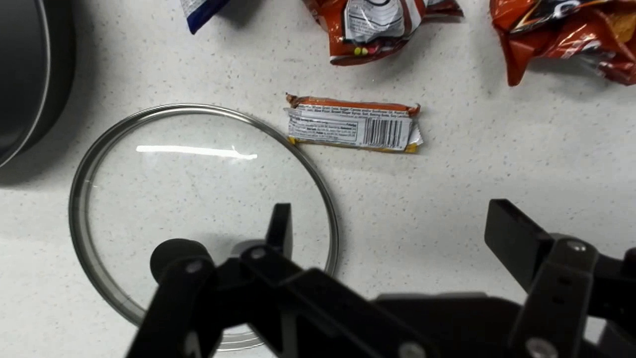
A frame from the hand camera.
Input: need distance point <8, 68> to the small wrapped bar at <353, 125>
Answer in metres.
Output: about 0.311 meters
Input: Depth reading at point <62, 247> (metres)?
Output: about 0.403 meters
Input: Please determine how far apart point <173, 208> and point <464, 112> are. Answer in metres.
Output: about 0.303 meters
Input: Depth check: is point <21, 168> in front of the small wrapped bar at <353, 125> from the camera's point of view?
Output: no
Input: How much distance separates the camera from point <173, 208> (metres)?
Output: about 0.380 meters
Input: i need the depth for point <464, 112>
Answer in metres.
Output: about 0.334 meters
